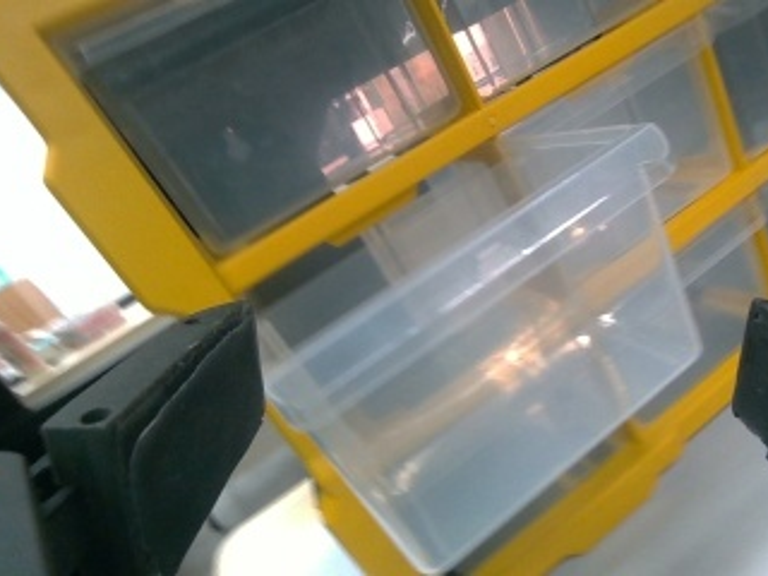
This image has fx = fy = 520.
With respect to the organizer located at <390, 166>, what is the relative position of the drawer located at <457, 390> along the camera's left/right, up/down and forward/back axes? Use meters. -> 0.024 meters right, 0.076 meters down and 0.048 meters back
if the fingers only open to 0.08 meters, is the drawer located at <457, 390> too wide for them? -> yes
